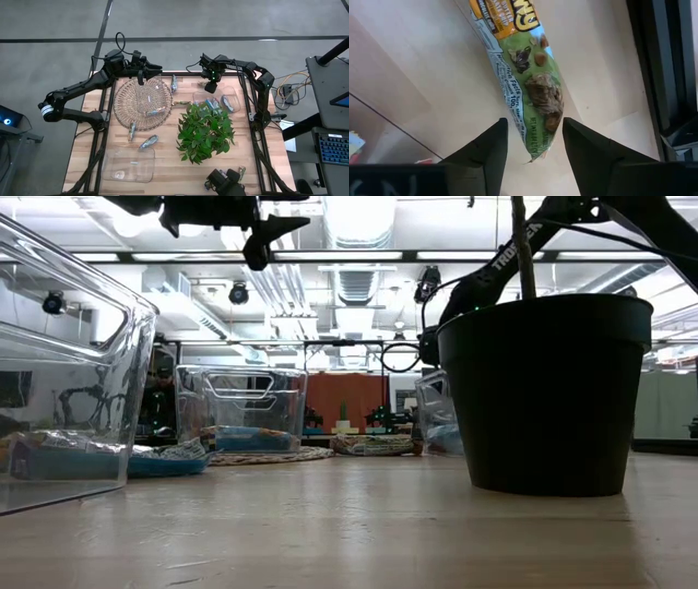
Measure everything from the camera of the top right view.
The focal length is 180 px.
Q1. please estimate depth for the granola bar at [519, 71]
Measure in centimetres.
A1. around 8.9 centimeters

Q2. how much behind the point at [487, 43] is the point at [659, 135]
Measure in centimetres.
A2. around 5.2 centimeters

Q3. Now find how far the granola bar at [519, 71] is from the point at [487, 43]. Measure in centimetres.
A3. around 2.0 centimeters

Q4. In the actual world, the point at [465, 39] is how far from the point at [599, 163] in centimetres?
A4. around 9.3 centimeters

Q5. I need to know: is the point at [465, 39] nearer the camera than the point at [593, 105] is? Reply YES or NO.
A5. YES

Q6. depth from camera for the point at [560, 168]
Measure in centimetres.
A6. around 15.4 centimeters

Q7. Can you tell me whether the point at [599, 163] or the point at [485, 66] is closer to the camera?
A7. the point at [599, 163]

